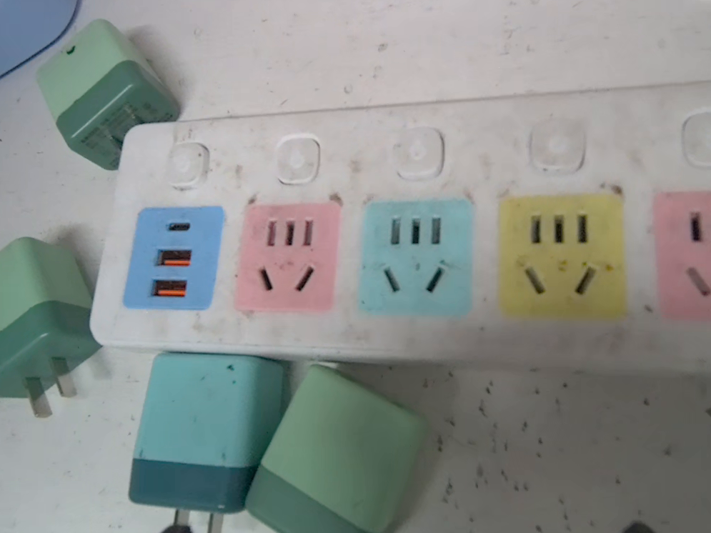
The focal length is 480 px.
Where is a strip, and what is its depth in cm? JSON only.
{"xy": [539, 341], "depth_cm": 13.3}
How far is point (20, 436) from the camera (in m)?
0.197
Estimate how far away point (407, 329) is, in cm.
14.1
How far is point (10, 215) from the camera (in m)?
0.225
